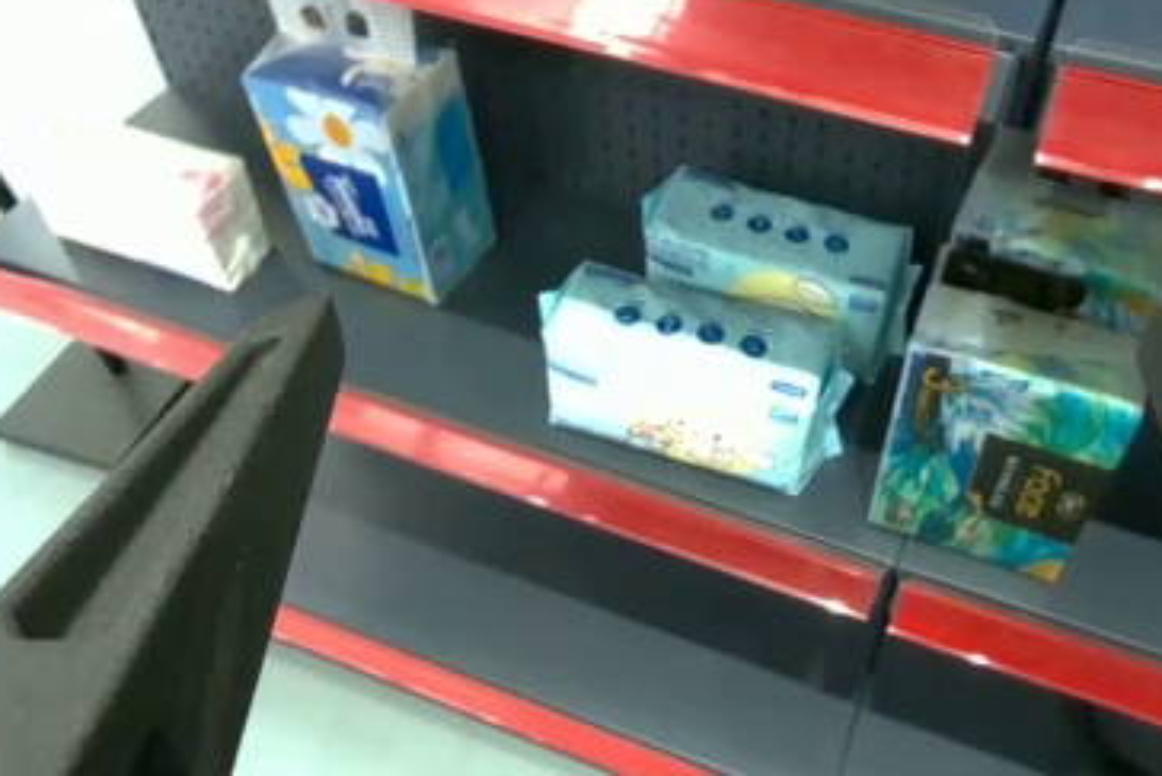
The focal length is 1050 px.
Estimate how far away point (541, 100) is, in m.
0.886
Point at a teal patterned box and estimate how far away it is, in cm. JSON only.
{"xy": [1023, 419], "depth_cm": 59.3}
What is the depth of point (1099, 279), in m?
0.619
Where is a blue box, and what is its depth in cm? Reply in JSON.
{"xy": [381, 161], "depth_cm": 75.6}
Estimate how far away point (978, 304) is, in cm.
59.0
